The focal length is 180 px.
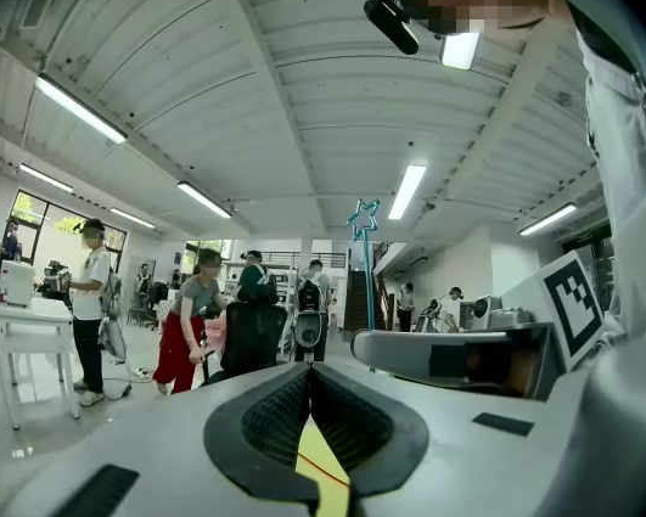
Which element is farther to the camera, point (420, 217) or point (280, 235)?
point (280, 235)

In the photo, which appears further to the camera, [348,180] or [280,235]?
[280,235]

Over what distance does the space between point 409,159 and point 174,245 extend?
6394 millimetres

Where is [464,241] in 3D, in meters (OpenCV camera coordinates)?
(3.408, -0.458, 3.920)

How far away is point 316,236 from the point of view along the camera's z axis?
4.505m

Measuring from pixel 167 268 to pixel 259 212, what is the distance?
370.6 cm

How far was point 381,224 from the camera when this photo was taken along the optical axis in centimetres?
416.9

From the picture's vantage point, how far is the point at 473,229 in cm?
356.4

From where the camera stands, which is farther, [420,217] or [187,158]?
[420,217]

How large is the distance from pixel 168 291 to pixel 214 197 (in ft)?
8.594

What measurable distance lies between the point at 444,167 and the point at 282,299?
376.2 cm

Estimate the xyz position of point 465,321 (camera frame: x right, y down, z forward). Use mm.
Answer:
(3239, 1358, 3486)

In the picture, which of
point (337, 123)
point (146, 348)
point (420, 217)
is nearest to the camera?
point (337, 123)

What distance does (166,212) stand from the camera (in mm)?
3541

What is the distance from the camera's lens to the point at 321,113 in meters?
1.685

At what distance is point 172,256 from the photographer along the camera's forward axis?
4706 millimetres

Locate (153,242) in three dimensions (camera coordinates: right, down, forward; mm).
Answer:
(-5123, -586, 4328)

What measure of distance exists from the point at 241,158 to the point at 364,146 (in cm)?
167.2

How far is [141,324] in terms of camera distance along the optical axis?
11.088 ft

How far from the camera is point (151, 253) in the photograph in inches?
166.04

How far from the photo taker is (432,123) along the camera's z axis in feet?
5.316

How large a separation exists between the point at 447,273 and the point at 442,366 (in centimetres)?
547.4

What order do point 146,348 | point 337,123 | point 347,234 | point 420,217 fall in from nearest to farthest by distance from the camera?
point 337,123 → point 146,348 → point 420,217 → point 347,234
